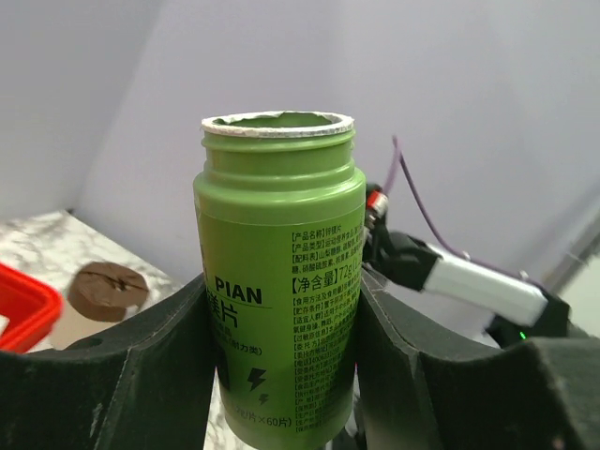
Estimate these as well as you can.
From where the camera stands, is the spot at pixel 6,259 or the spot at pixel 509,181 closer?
the spot at pixel 6,259
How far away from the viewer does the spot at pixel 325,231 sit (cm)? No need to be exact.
9 centimeters
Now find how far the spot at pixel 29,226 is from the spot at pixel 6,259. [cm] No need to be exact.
12 centimeters
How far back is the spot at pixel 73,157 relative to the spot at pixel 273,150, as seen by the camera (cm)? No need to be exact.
71 centimeters
